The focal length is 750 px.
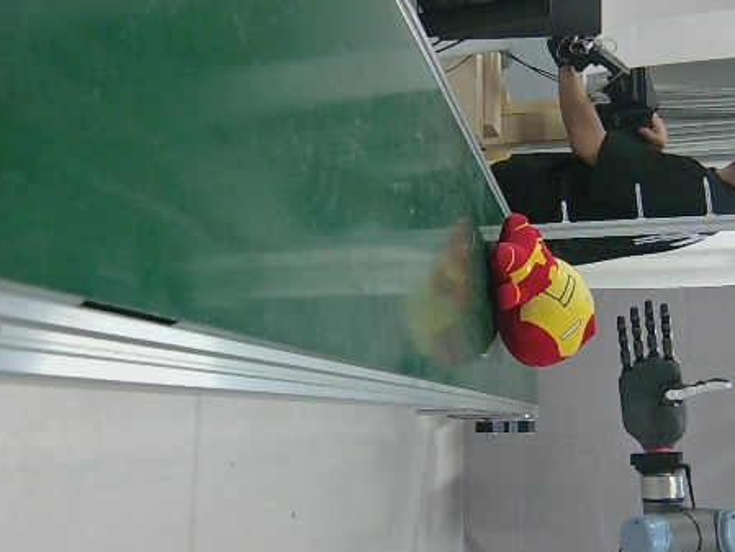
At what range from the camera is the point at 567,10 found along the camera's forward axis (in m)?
1.285

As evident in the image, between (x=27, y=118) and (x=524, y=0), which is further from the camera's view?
(x=524, y=0)

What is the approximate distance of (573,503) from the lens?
160.1 centimetres

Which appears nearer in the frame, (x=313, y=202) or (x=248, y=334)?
(x=248, y=334)

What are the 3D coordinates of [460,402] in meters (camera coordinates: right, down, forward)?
(0.089, 0.120, 0.712)

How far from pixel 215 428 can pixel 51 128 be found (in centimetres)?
50.8

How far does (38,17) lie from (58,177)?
0.037m

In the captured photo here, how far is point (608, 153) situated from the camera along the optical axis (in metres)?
1.798

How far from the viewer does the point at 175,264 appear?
238 mm

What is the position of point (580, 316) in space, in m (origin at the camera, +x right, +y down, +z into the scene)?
(0.269, 0.052, 0.939)

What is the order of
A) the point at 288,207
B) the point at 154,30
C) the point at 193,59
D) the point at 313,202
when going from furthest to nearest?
the point at 313,202 → the point at 288,207 → the point at 193,59 → the point at 154,30

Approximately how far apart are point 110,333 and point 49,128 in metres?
0.055

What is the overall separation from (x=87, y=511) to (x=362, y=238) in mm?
263

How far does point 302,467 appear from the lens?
2.745 feet

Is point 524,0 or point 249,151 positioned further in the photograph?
point 524,0

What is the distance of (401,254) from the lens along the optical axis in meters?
0.504

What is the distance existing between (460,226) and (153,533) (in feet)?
1.237

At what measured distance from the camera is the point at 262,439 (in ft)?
2.458

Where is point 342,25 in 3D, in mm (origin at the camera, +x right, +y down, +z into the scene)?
(-12, -129, 397)

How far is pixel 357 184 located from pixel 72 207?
23.2 centimetres

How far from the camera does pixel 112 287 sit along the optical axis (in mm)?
208

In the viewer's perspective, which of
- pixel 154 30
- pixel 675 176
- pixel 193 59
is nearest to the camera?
pixel 154 30

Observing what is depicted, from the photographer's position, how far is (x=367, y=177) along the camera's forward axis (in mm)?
430
